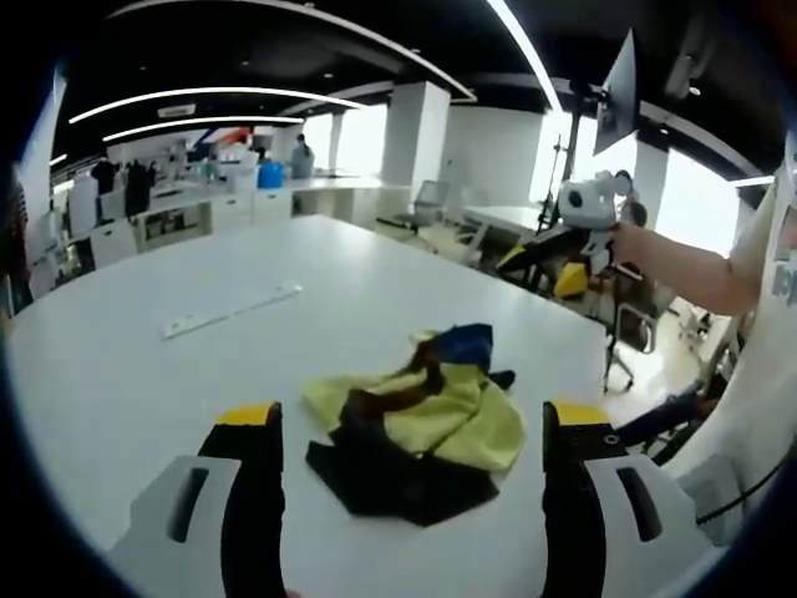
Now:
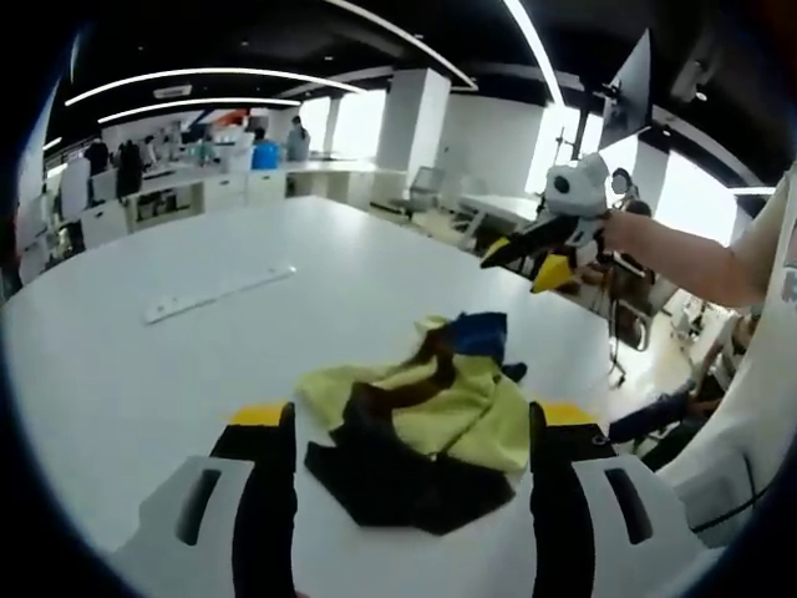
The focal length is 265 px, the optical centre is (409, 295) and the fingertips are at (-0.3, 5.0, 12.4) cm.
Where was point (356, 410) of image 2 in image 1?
[351, 414]
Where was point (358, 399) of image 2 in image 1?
[352, 404]
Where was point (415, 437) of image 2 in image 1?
[403, 438]
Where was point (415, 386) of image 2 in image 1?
[404, 392]
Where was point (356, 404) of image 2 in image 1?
[351, 408]
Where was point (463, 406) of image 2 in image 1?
[450, 411]
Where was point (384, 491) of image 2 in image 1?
[375, 485]
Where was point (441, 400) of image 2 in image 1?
[429, 405]
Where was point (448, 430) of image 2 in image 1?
[435, 432]
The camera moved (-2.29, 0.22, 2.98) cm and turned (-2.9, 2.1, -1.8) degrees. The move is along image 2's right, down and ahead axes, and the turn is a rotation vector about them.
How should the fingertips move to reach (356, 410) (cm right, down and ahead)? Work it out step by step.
In image 1: (351, 414)
Lens distortion: too large to triangulate
Depth by eye ≈ 20.6 cm
Right of the camera ≈ -4.5 cm
Down from the camera ≈ 9.8 cm
From the fingertips = (right, down, depth) - fingertips = (-4.5, 9.8, 20.6) - (-0.3, 5.0, 12.4) = (-4.2, 4.8, 8.2) cm
Would the fingertips close on that exact spot? no
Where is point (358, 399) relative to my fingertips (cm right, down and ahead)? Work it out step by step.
In image 1: (352, 404)
Lens distortion: too large to triangulate
Depth by eye ≈ 21.4 cm
Right of the camera ≈ -4.5 cm
Down from the camera ≈ 9.0 cm
From the fingertips = (right, down, depth) - fingertips = (-4.5, 9.0, 21.4) - (-0.3, 5.0, 12.4) = (-4.2, 4.0, 9.0) cm
Would the fingertips close on that exact spot? no
